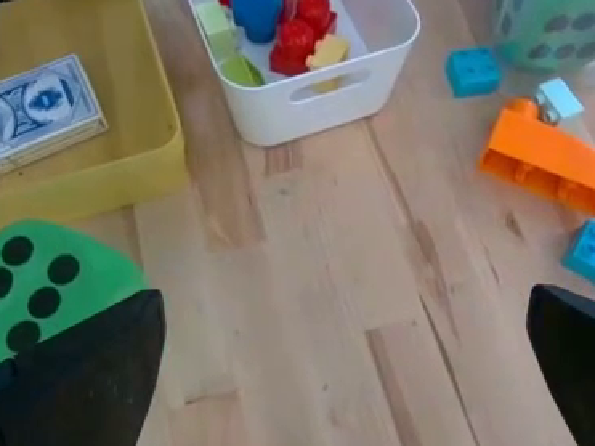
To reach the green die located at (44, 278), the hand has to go left.
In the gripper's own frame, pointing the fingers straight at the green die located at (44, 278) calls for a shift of 14.9cm left and 6.4cm down.
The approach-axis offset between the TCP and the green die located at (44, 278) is 14.9cm.
